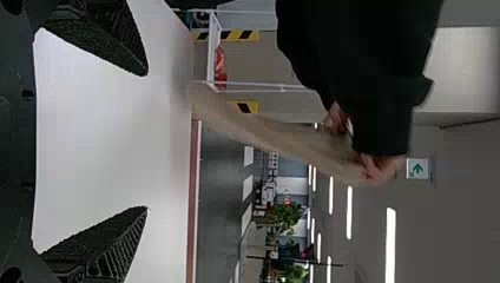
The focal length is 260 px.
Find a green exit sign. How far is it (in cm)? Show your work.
Location: (419, 169)
Edge pixels: (406, 168), (428, 168)
Size in the image = 428 - 406 = 22 px
True size ~ 23.6 cm
Depth = focal length * true size / size in the image = 260 * 23.6 / 22 = 278.9 cm
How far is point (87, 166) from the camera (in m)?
0.317
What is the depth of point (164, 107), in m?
0.502
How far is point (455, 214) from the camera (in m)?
2.419
